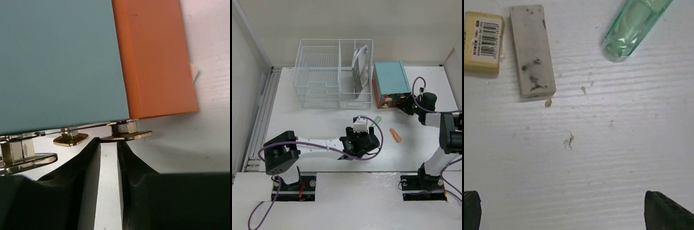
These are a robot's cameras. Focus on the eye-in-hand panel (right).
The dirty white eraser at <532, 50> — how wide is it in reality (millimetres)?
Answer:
Best guess: 20 mm.
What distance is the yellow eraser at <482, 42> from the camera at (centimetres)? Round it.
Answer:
20 cm, roughly.
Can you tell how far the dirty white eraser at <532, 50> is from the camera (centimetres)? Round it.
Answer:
The camera is 21 cm from the dirty white eraser at <532, 50>.
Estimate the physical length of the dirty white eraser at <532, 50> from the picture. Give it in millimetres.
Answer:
close to 57 mm
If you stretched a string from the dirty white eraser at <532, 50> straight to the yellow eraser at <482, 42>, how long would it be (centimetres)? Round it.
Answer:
My estimate is 3 cm.
